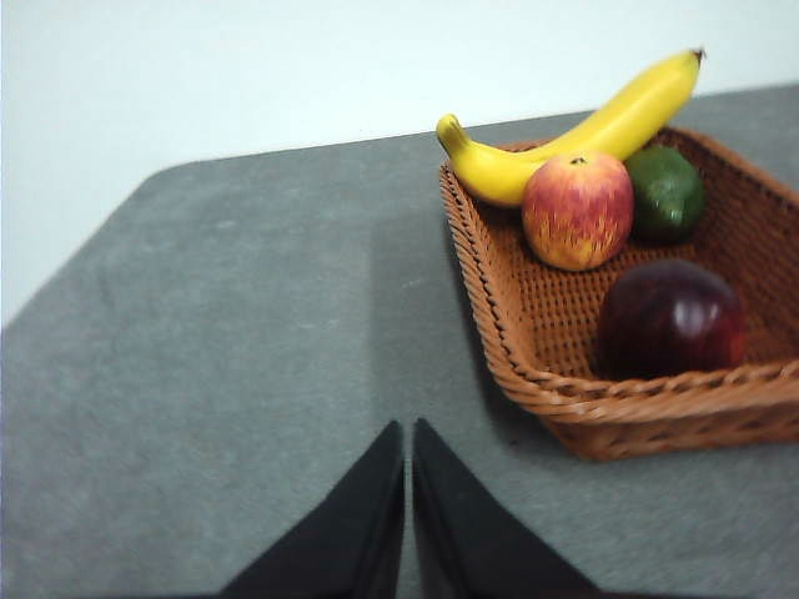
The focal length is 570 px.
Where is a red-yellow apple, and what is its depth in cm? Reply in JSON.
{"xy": [577, 210], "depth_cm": 34.1}
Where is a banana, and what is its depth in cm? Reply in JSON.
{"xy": [587, 129], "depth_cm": 40.6}
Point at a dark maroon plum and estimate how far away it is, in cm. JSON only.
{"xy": [671, 318], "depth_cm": 24.5}
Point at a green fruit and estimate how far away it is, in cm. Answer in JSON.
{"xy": [664, 190], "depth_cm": 36.4}
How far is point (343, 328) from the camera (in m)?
0.37
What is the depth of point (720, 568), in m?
0.21
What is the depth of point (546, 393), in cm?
21.0
